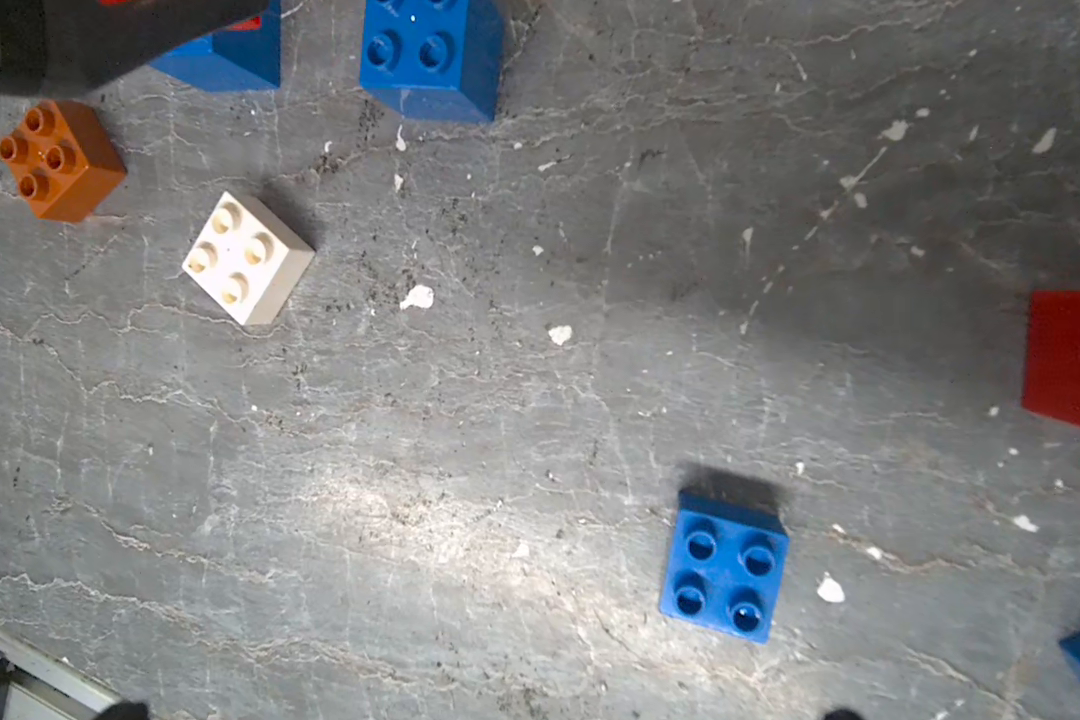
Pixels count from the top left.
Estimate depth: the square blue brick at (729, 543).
197 millimeters.
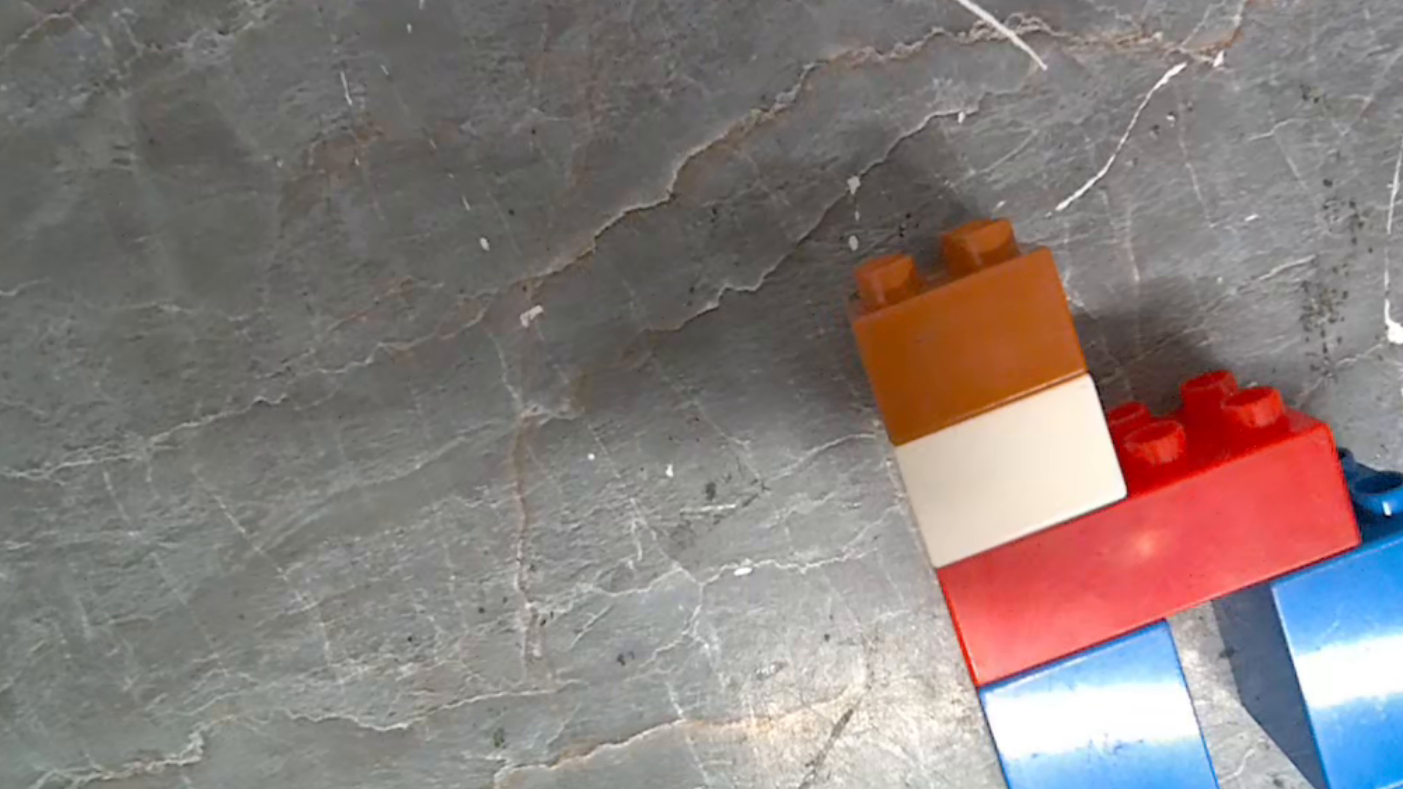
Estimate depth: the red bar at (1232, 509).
143 millimeters.
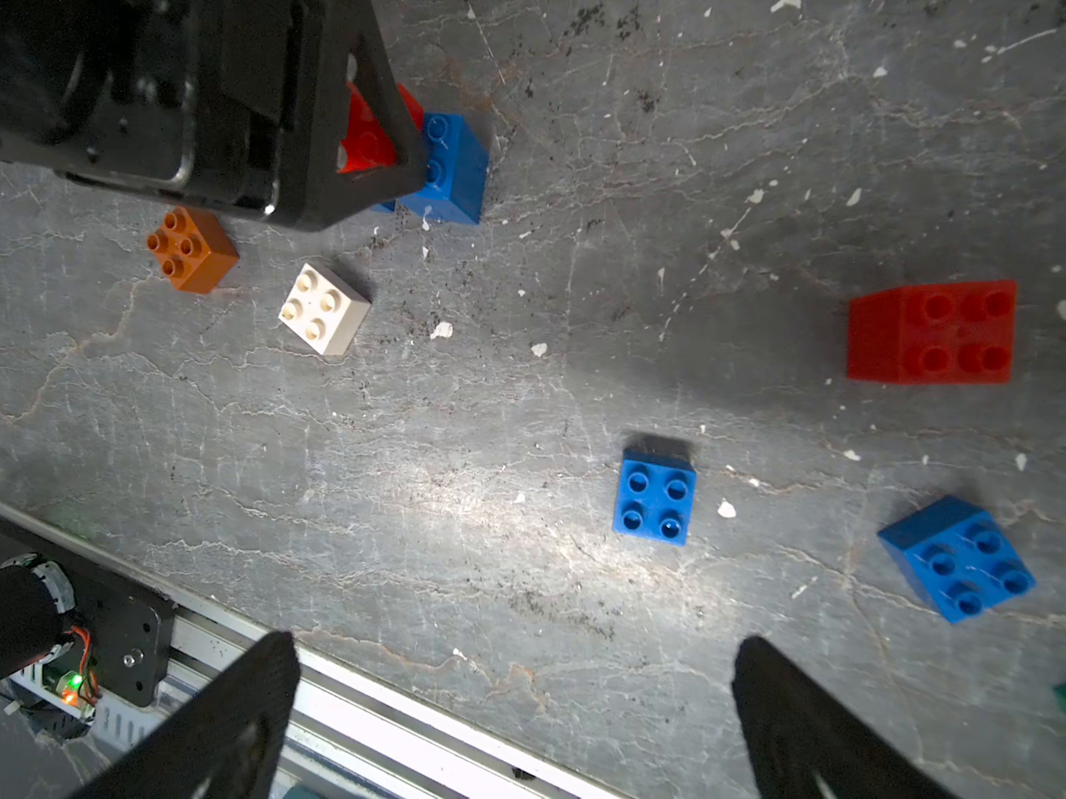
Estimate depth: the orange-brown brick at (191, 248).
234 millimeters.
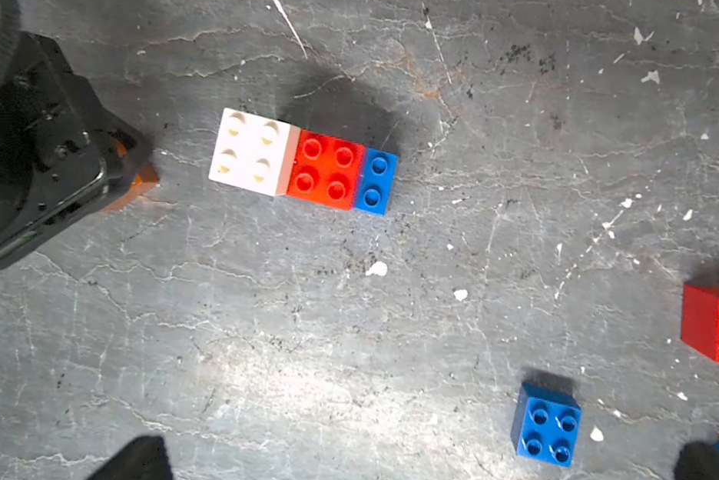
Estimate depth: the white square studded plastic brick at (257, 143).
235 millimeters.
